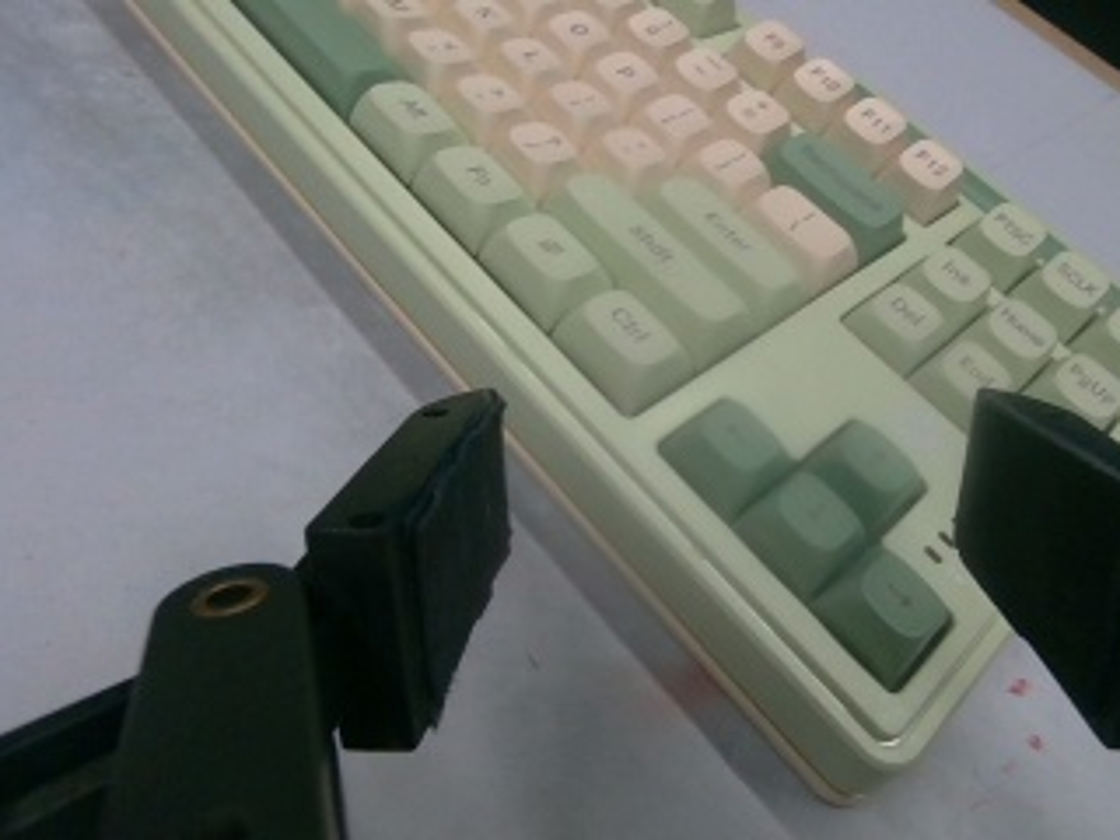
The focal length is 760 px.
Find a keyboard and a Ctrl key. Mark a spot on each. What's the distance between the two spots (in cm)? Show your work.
Keyboard: at (684, 246), depth ≈ 15.8 cm
Ctrl key: at (628, 351), depth ≈ 13.9 cm
Gap across the image ≈ 2.6 cm
Depth gap = 15.8 - 13.9 = 1.9 cm
Straight-line distance = √(gap across the image² + depth gap²) = √(2.6² + 1.9²) = 3.2 cm
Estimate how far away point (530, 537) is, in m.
0.14
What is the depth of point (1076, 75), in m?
0.37
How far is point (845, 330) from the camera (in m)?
0.17
